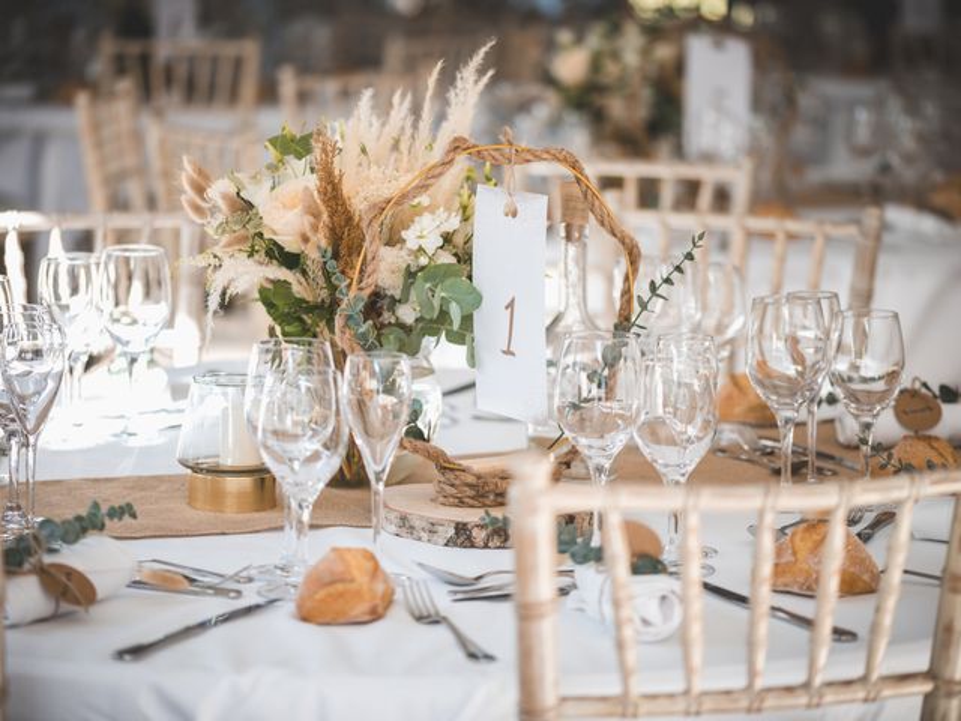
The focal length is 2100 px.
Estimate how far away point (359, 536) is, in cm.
183.1
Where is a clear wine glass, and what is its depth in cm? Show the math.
Location: (299, 448)
Edge pixels: (290, 598), (305, 349)
Size in the image = sqrt((305 - 290)^2 + (598 - 349)^2) = 249 px
True size ≈ 19.9 cm
Distance = focal length * true size / size in the image = 2100 * 19.9 / 249 = 167.8 cm
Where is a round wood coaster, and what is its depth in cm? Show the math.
Location: (449, 520)
Edge pixels: (385, 511), (583, 532)
Size in the image = sqrt((583 - 385)^2 + (532 - 511)^2) = 199 px
True size ≈ 17.2 cm
Distance = focal length * true size / size in the image = 2100 * 17.2 / 199 = 181.5 cm
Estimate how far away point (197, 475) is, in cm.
188.3
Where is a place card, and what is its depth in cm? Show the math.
Location: (509, 302)
Edge pixels: (503, 191), (512, 416)
Size in the image = sqrt((512 - 503)^2 + (416 - 191)^2) = 225 px
True size ≈ 20.2 cm
Distance = focal length * true size / size in the image = 2100 * 20.2 / 225 = 188.5 cm
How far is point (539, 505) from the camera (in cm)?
139.7
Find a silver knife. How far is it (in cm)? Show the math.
Location: (188, 631)
Edge pixels: (116, 658), (278, 598)
Size in the image = sqrt((278 - 116)^2 + (658 - 598)^2) = 173 px
True size ≈ 12.8 cm
Distance = focal length * true size / size in the image = 2100 * 12.8 / 173 = 155.4 cm
